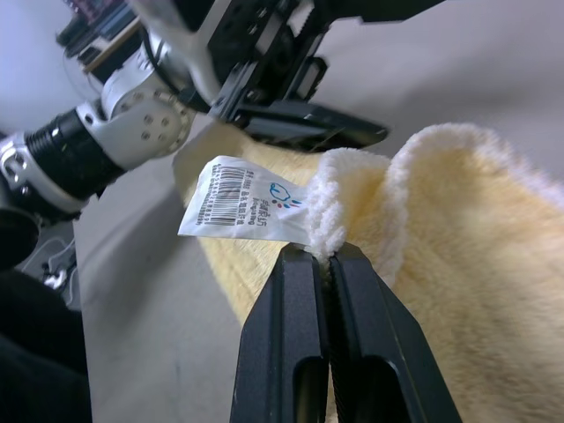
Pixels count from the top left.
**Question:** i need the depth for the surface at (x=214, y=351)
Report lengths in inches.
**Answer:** 7.2

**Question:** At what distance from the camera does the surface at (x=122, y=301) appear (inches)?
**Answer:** 9.6

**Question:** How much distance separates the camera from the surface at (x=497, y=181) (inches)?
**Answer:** 4.8

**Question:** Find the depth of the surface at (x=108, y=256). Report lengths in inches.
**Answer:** 11.2

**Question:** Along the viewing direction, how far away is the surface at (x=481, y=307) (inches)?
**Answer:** 4.4

